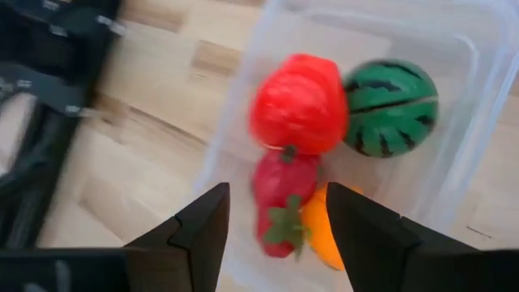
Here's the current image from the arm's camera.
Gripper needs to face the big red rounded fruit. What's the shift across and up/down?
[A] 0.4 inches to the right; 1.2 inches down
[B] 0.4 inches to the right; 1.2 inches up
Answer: [B]
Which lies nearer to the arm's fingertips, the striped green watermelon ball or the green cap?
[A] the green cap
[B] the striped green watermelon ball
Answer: [A]
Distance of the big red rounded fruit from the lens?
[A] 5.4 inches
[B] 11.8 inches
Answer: [A]
